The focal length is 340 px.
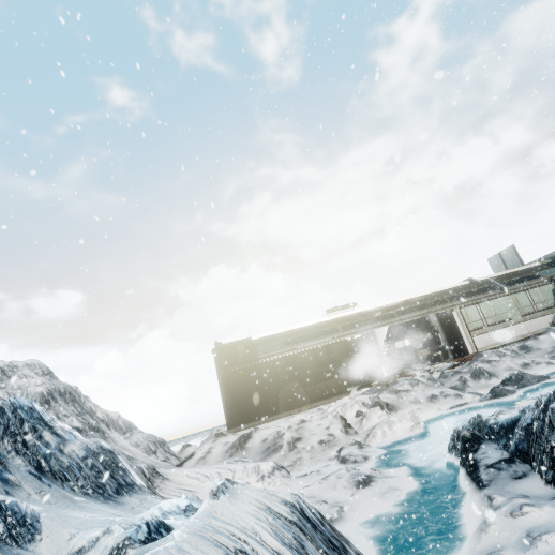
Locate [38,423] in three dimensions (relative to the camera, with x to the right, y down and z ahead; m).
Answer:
(-5.27, 3.24, 8.19)

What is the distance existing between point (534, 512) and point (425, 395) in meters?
9.56

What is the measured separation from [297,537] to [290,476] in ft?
20.7

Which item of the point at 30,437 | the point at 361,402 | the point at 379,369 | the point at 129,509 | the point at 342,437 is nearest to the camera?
the point at 129,509

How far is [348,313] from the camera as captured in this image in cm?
2267

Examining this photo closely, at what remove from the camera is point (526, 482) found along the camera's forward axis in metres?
5.42

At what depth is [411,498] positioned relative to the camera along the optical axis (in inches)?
257

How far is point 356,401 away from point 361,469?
523 cm

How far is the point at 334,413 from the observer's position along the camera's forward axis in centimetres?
1360

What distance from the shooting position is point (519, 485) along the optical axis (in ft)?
17.7

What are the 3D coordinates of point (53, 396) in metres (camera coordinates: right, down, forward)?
(-7.22, 3.87, 11.90)

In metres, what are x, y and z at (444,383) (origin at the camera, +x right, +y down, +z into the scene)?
(7.48, 4.71, 14.99)

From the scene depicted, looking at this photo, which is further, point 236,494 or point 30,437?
point 30,437

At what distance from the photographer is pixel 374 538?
5.72 meters

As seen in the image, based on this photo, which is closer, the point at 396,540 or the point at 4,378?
the point at 396,540

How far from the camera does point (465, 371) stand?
14678 millimetres

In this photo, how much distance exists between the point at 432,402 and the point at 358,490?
7136 millimetres

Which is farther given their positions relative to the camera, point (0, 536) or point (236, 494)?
point (0, 536)

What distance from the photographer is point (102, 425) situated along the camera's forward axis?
12.6 m

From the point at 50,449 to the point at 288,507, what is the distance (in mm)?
5853

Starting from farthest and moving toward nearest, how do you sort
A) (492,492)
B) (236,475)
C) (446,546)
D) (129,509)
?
(236,475) → (129,509) → (492,492) → (446,546)

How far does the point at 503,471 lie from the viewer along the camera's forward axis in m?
5.80

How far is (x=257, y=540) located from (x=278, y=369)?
14.5m
